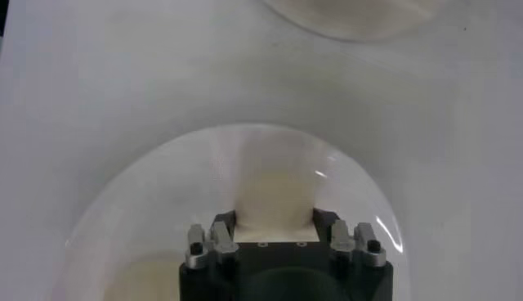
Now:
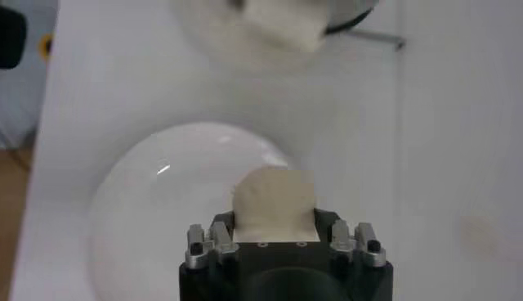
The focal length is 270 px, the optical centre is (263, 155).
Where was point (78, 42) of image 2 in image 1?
out of view
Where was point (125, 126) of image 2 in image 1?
[126, 124]
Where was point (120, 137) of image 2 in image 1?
[117, 142]
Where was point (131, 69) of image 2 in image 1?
[137, 30]
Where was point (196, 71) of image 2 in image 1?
[242, 35]
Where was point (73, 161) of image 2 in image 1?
[42, 179]
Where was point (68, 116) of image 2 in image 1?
[36, 106]
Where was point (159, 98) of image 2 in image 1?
[181, 79]
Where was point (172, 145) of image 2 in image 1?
[197, 158]
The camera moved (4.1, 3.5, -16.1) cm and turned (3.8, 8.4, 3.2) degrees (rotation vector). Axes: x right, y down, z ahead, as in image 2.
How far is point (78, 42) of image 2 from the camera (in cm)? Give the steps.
In image 1: out of view, so can't triangulate
Depth ≈ 36.0 cm
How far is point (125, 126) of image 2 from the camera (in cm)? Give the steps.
In image 1: (126, 124)
Lens distortion: small
Without the rotation = (126, 124) rotated by (-3.8, -8.4, -3.2) degrees = (71, 150)
Parallax in x = 71 − 125 = -54 px
Pixels from centre = 71 − 263 = -192 px
Depth = (focal length × move right − pixels from centre × move ahead) / parallax = (270 × 4.1 − (-192) × (-16.1)) / (-54) = (1107 − 3091.2) / (-54) = -1984.2 / (-54) = 36.7 cm
